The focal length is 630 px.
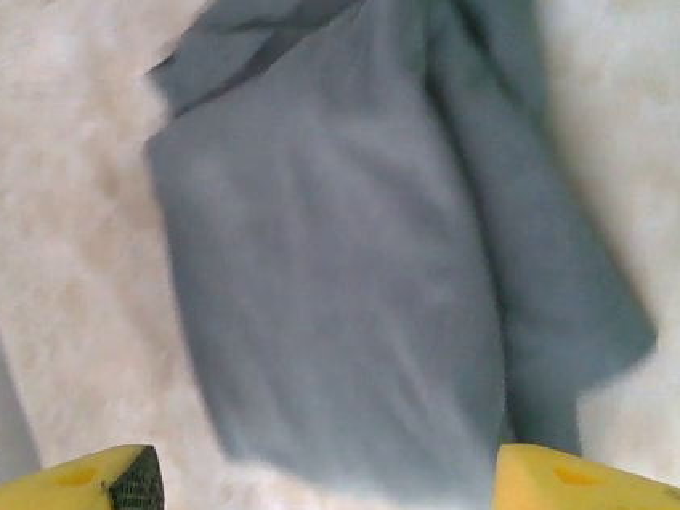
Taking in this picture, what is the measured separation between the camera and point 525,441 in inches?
9.80

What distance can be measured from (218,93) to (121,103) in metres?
0.129

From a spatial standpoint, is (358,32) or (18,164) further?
(18,164)

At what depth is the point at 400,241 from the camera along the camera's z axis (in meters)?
0.231

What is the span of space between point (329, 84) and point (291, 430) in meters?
0.179

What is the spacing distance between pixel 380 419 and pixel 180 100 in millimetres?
206

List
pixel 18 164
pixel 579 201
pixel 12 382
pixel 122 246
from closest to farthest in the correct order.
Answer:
pixel 579 201 → pixel 122 246 → pixel 18 164 → pixel 12 382

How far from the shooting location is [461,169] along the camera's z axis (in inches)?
8.37

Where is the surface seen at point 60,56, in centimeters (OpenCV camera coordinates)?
(-20.8, -14.7, 45.7)

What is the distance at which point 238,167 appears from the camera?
0.953 feet

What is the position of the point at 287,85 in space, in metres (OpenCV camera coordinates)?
(-0.021, -0.067, 0.248)

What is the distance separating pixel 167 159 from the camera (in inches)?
13.64

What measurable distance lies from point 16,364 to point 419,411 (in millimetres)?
583

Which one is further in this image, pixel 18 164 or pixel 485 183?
pixel 18 164

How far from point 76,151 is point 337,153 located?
1.036 feet

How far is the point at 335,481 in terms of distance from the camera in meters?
0.308

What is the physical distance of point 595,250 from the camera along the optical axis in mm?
219

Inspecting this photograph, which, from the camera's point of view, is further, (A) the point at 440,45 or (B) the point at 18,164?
(B) the point at 18,164

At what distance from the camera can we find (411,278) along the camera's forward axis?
0.762ft

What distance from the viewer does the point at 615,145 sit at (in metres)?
0.217

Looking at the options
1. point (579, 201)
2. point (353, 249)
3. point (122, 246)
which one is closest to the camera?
point (579, 201)

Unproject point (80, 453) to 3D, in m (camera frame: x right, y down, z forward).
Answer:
(-0.253, 0.193, 0.611)

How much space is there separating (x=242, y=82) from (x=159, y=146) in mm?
77
